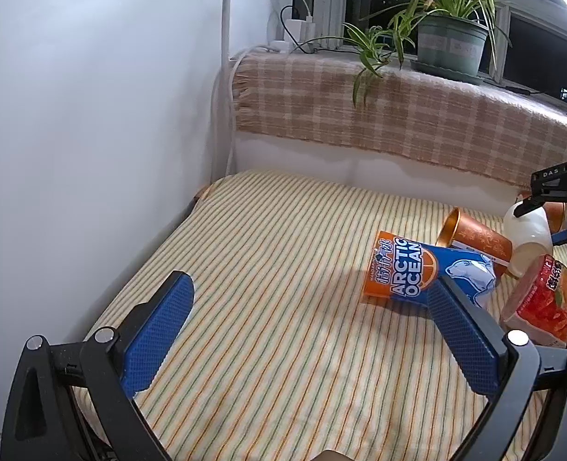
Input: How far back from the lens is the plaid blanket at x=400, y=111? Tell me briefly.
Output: Its depth is about 369 millimetres.
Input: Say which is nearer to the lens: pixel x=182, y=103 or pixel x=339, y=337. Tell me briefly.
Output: Going with pixel x=339, y=337.
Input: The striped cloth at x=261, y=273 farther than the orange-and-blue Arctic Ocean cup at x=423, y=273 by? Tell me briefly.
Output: About 76 millimetres.
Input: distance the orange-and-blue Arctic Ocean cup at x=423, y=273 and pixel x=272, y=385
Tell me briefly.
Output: About 159 millimetres.
